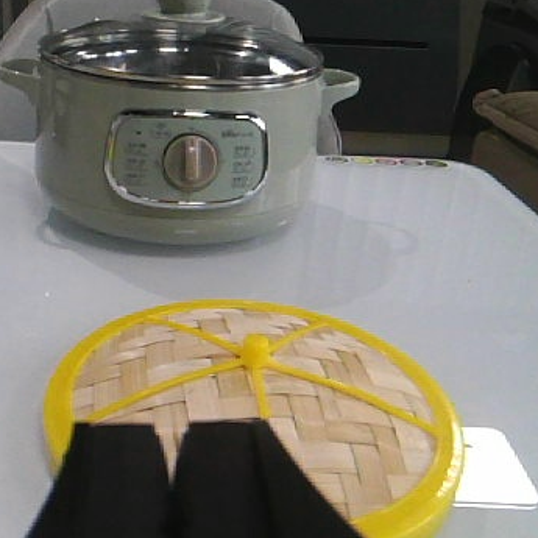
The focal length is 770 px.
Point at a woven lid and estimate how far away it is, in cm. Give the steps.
Pixel: (357, 414)
Endpoints: (72, 352), (460, 467)
Span in pixels = sqrt((460 - 72)^2 + (467 - 352)^2) = 405 px
Actual span ≈ 21.4 cm
Depth = focal length * actual span / span in pixels = 770 * 21.4 / 405 = 40.7 cm
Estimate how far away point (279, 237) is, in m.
0.671
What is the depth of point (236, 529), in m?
0.091
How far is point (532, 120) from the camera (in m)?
1.559
